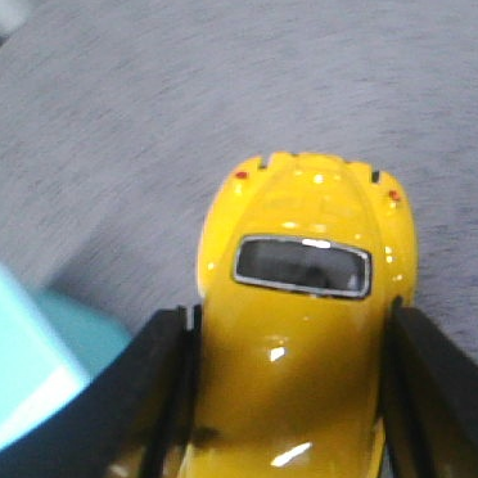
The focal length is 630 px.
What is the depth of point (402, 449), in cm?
10.5
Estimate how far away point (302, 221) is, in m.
0.118
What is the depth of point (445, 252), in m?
0.316
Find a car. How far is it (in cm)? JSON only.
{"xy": [306, 260], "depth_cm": 11.4}
